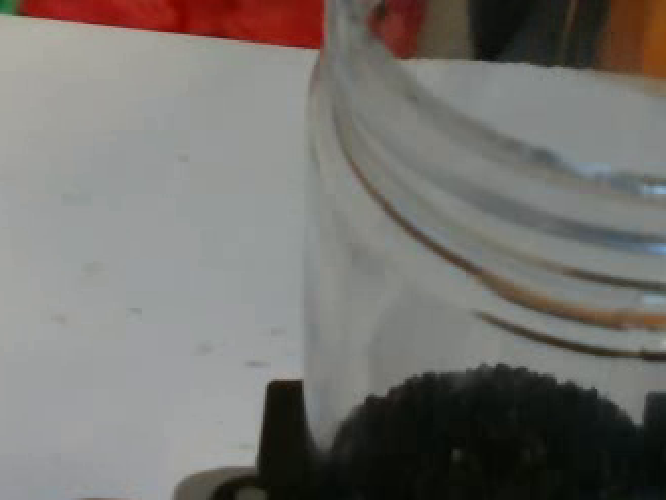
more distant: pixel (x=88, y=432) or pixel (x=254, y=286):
pixel (x=254, y=286)
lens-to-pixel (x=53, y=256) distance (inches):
23.6
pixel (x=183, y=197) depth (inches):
25.4
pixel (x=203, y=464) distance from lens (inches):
19.9
